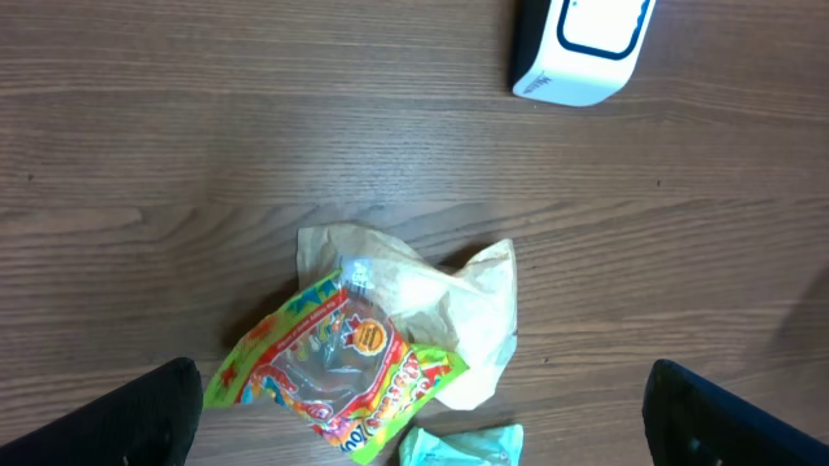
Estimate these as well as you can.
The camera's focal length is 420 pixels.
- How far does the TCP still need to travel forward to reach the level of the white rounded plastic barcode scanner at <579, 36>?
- 29.3 centimeters more.
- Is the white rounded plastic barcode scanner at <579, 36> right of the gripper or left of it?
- Right, no doubt.
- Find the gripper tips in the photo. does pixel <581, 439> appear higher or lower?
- Pixel <581, 439> is lower in the photo.
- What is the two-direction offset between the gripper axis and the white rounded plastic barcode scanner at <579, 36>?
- Shift 12.8 centimeters right and 6.7 centimeters up.
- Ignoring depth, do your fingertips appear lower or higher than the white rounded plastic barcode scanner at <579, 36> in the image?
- The fingertips are lower in the image.
